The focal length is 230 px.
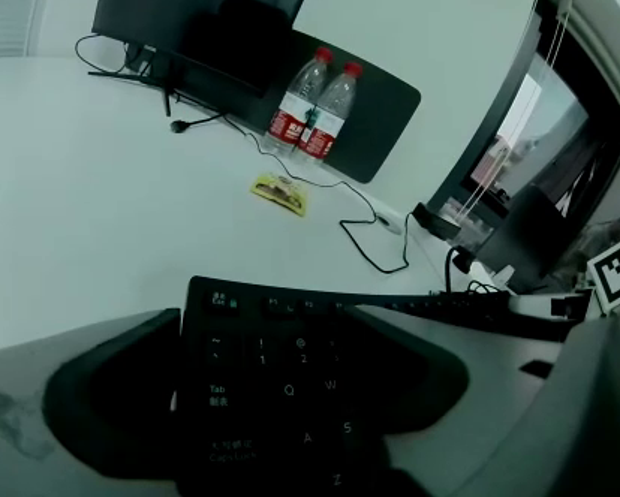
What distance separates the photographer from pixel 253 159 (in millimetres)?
341

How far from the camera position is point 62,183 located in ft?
0.37

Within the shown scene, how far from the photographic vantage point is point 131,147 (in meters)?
0.20

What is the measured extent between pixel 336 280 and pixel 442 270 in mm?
271

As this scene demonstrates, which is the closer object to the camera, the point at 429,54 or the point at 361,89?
the point at 361,89

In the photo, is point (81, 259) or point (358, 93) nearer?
point (81, 259)

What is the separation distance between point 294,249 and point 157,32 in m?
0.52

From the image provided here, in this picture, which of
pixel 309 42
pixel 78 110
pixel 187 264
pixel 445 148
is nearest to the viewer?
pixel 187 264

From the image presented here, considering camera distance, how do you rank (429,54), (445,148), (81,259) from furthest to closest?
(445,148) → (429,54) → (81,259)

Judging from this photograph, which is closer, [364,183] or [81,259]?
[81,259]

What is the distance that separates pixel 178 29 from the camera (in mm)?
255

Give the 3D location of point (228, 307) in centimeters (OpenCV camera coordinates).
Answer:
(-3.8, 3.0, 10.5)

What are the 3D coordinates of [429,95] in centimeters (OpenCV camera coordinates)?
(36.0, -40.9, 53.1)

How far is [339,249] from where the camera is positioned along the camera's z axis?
0.901 ft

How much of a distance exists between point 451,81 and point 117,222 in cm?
80.4

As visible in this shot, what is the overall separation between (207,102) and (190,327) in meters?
0.55

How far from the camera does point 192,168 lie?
232 millimetres

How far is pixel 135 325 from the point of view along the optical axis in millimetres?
68

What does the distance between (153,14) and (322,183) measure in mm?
520

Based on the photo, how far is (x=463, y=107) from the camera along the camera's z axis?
0.54 m

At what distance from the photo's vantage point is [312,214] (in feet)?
1.00

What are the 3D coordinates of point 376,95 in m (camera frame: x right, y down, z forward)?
(0.148, -0.298, 0.390)

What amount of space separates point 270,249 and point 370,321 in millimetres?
132
